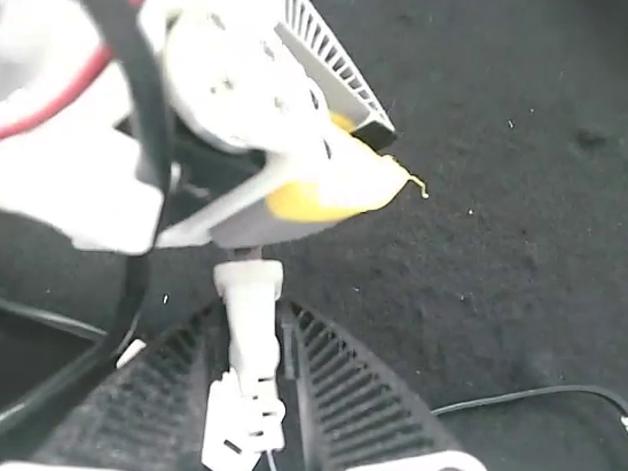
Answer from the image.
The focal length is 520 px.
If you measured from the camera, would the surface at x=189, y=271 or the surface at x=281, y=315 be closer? The surface at x=281, y=315.
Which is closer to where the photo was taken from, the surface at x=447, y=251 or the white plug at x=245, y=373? The white plug at x=245, y=373.
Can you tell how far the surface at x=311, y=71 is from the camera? 5.1 inches.
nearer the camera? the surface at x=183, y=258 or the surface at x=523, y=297 The surface at x=183, y=258.
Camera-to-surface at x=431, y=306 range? 8.9 inches.
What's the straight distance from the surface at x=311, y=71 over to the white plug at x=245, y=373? 2.9 inches.
